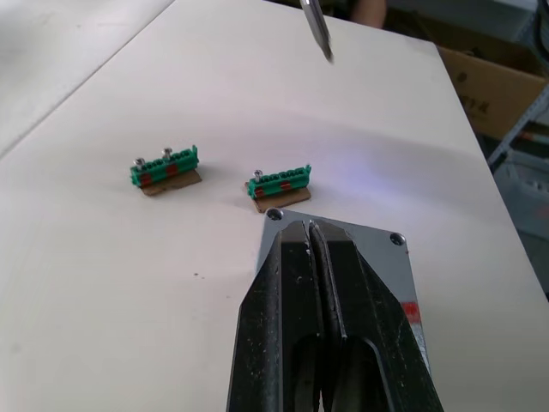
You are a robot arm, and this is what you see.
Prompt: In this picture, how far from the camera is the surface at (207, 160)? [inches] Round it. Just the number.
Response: 10

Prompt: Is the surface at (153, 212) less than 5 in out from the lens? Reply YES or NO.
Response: NO.

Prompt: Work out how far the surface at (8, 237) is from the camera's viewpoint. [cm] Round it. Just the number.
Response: 20

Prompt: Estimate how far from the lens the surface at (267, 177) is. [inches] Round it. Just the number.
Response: 9

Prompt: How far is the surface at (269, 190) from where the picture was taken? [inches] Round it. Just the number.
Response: 9

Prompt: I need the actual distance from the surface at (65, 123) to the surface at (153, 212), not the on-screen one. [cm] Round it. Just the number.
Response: 12

